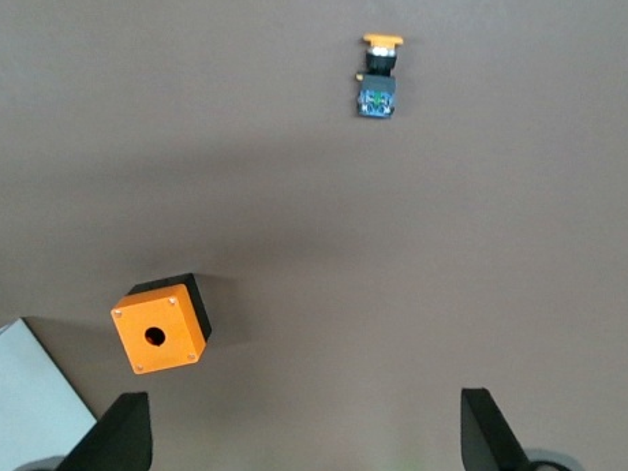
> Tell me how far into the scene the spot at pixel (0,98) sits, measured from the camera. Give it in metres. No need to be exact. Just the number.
0.55
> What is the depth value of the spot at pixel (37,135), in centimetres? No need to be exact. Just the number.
56
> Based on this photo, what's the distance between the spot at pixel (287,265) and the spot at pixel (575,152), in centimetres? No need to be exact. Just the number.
33
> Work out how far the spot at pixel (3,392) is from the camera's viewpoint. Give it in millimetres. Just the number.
556
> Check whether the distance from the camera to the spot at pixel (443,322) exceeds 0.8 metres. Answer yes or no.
no
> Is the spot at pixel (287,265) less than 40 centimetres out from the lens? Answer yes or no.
no
